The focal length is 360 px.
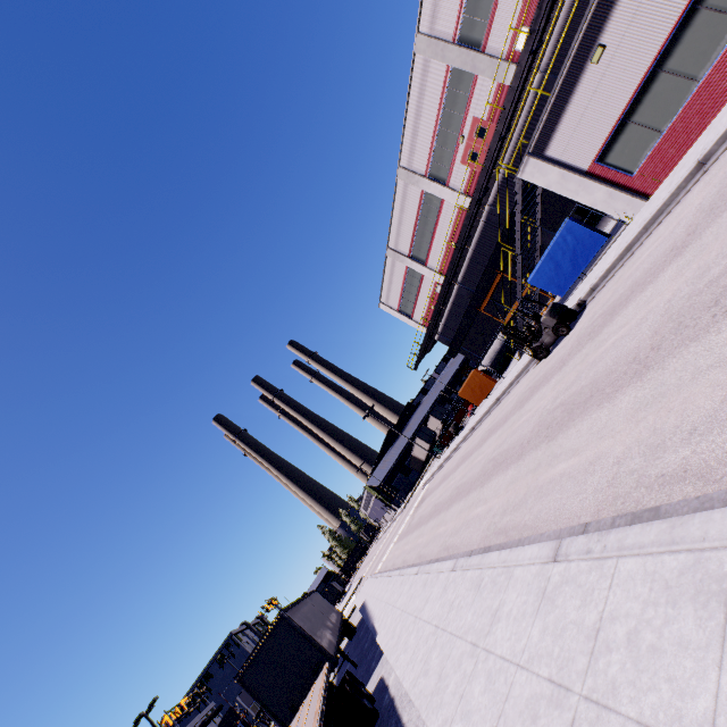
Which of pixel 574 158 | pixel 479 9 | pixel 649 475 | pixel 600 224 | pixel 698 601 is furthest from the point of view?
pixel 600 224

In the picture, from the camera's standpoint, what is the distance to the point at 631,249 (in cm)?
1238

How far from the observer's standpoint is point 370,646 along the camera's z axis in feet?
53.7

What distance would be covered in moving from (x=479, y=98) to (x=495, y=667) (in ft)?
88.2

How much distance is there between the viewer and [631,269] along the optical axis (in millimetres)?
11117

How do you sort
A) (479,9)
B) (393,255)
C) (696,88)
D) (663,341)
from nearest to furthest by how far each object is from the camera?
(663,341) → (696,88) → (479,9) → (393,255)

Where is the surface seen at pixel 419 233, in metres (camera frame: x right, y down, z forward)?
(4.94, -11.42, 31.91)

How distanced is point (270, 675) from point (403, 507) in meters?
46.7

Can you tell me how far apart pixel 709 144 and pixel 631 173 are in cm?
443

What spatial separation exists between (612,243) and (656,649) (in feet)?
56.7

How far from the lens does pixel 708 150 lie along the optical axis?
964 centimetres

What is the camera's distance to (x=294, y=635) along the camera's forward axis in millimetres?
14375

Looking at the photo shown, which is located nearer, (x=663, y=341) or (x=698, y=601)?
(x=698, y=601)

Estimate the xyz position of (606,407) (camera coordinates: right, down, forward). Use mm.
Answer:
(4550, 821, 6820)

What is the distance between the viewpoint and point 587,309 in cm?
1375

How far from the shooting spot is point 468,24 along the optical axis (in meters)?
19.9

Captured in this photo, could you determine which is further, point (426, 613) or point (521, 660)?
point (426, 613)

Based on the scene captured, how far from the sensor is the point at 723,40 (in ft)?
34.3

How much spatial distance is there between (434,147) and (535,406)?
21330 mm

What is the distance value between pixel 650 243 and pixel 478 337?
2615cm

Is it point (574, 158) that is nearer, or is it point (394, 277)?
point (574, 158)

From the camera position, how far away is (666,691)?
241cm

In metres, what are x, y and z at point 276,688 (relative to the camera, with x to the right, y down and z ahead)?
(-3.25, 12.16, 13.58)
